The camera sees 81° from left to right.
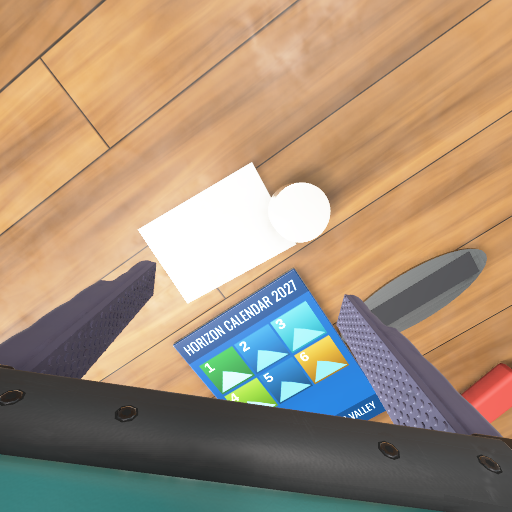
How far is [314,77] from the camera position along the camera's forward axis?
0.408 meters

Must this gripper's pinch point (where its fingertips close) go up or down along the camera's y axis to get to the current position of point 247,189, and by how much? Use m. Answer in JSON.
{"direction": "up", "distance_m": 0.124}

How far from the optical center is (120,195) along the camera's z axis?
444 millimetres

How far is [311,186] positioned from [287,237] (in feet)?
0.243

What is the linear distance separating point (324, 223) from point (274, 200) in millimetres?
75

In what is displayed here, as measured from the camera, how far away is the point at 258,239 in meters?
0.461

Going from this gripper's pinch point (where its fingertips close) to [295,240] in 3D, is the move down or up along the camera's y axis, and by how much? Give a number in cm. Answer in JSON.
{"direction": "up", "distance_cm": 4.8}

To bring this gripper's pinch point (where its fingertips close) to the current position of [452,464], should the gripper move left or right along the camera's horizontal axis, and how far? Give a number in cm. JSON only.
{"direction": "right", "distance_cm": 4.8}

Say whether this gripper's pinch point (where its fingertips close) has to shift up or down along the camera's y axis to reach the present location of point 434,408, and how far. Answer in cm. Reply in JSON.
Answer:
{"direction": "down", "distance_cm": 2.7}

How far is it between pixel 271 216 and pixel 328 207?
0.077 metres

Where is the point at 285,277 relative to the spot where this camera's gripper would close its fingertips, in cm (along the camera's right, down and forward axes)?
(5.1, 0.7, 26.3)

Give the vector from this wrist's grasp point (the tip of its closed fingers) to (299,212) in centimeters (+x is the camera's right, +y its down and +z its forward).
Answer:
(6.3, -8.5, 19.5)

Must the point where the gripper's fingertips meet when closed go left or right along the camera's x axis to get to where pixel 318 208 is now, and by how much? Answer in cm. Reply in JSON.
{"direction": "right", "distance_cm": 8.8}

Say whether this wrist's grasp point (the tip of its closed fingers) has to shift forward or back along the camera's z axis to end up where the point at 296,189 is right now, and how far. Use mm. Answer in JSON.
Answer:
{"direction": "forward", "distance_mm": 188}

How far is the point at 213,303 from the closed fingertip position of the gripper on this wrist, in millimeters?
295

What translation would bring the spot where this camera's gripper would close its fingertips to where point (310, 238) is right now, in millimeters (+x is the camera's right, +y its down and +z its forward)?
(79, -50, 204)

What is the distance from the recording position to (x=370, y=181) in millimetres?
444

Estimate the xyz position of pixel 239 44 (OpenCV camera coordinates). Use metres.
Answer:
(-0.022, -0.280, 0.397)

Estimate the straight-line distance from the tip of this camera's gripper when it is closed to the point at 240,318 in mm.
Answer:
290

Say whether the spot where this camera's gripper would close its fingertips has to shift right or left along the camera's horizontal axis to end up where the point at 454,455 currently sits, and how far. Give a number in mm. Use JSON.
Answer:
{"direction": "right", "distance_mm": 51}
